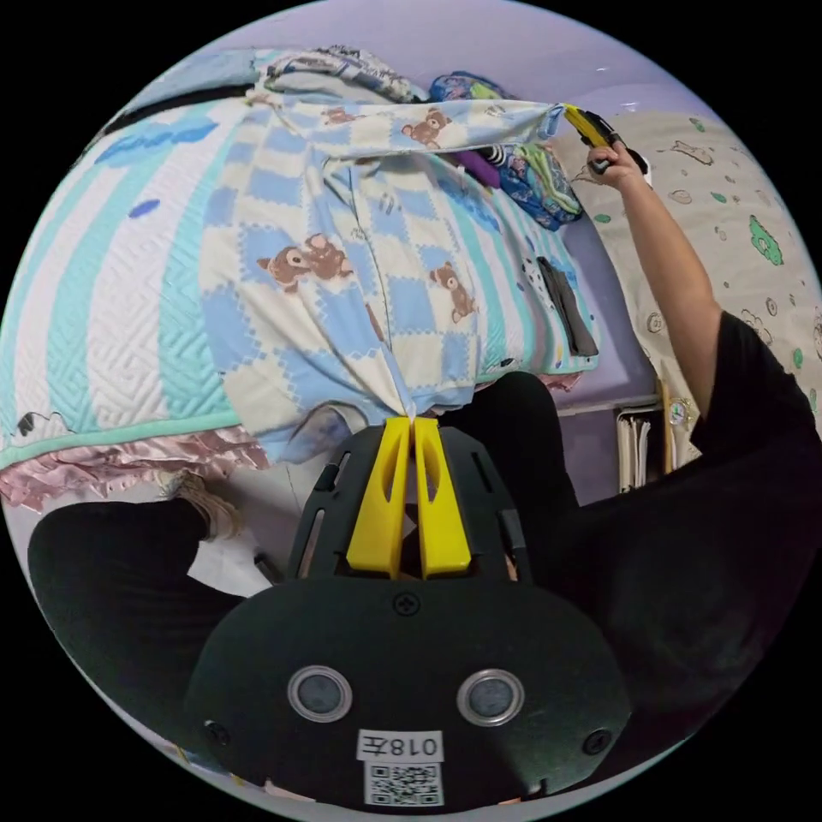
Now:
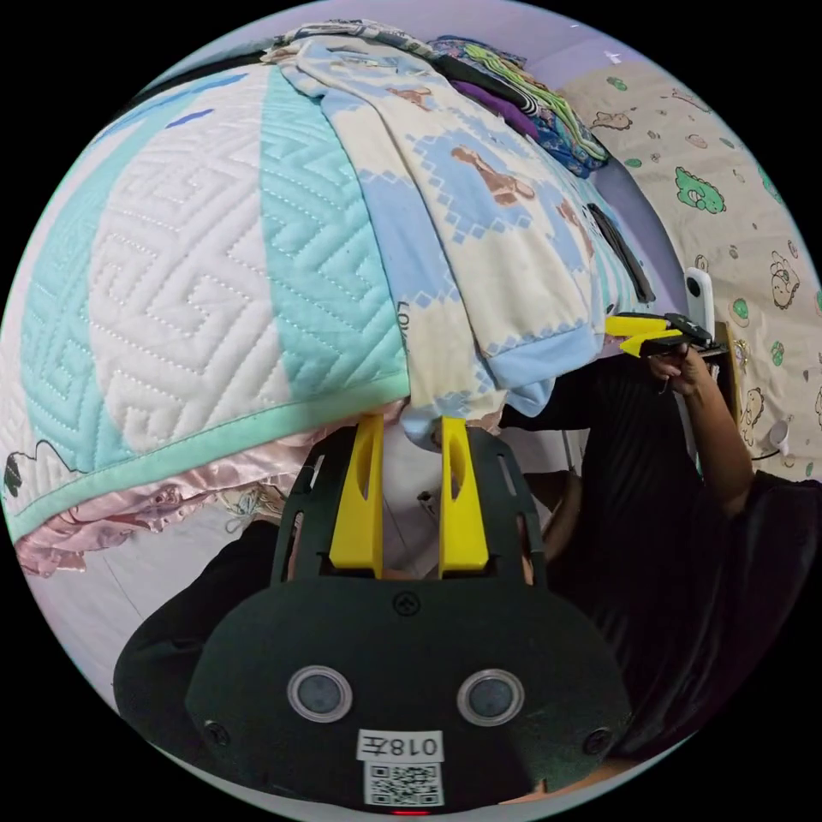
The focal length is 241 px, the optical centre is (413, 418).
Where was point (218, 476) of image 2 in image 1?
[139, 450]
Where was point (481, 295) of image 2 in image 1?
[278, 366]
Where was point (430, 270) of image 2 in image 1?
[241, 352]
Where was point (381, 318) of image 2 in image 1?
[212, 380]
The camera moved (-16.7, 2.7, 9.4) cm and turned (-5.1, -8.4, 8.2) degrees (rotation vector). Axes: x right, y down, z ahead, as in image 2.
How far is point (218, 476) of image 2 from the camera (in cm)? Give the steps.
In image 1: (139, 450)
Lens distortion: too large to triangulate
Depth ~ 13.4 cm
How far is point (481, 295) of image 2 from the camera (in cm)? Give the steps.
In image 1: (278, 366)
Lens distortion: too large to triangulate
Depth ~ 15.3 cm
